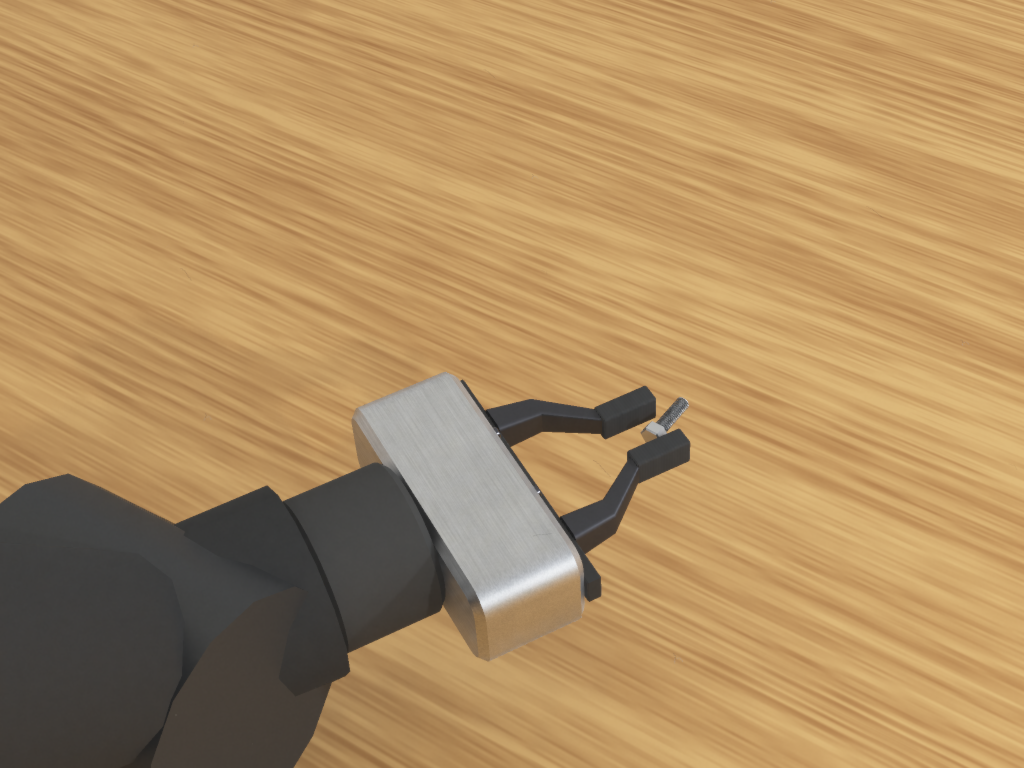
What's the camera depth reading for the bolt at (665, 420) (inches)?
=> 29.6 in
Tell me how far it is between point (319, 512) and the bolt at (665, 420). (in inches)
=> 5.9 in
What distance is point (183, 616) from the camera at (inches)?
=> 25.1 in
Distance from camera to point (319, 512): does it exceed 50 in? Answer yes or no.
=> No
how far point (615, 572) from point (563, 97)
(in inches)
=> 16.5 in
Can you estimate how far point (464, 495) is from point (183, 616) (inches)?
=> 4.8 in
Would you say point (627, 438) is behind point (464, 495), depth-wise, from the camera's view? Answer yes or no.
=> Yes
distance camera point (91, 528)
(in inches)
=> 26.5 in
